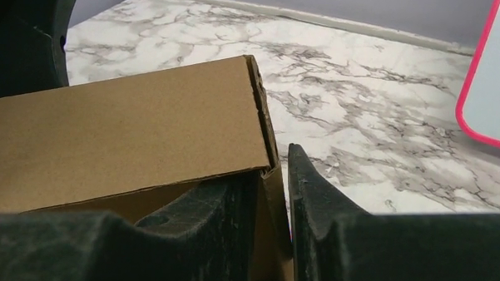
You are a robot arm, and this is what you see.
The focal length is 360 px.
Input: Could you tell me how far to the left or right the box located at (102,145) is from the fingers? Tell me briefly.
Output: Best guess: 4.7 centimetres left.
